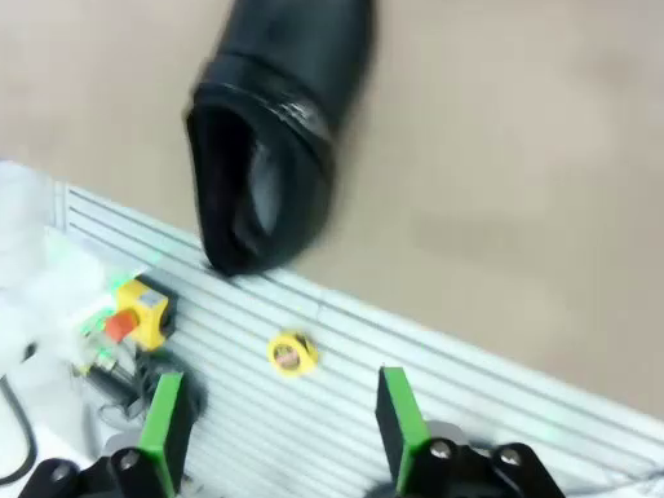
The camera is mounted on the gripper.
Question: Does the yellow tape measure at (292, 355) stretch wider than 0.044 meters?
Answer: yes

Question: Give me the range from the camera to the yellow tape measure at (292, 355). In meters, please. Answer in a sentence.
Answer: The distance between the camera and the yellow tape measure at (292, 355) comes out to 0.577 meters.

